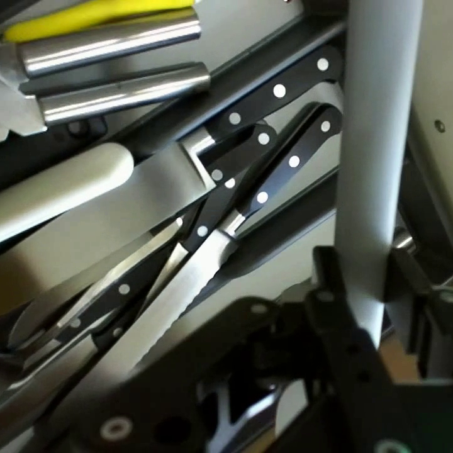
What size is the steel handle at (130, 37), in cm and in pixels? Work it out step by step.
Real size ≈ 9.8 cm
Opposite edges: (21, 61), (199, 23)
Size in the image = √((199 − 21)² + (61 − 23)²) = 182 px
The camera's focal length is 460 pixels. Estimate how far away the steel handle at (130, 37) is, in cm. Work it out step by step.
Distance from the camera = focal length × real size / size in the image = 460 × 9.8 / 182 = 24.8 cm
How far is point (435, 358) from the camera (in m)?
0.12
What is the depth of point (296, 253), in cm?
36.6
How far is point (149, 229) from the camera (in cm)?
30.1
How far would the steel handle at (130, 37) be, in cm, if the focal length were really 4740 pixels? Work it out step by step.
Distance from the camera = focal length × real size / size in the image = 4740 × 9.8 / 182 = 255.2 cm
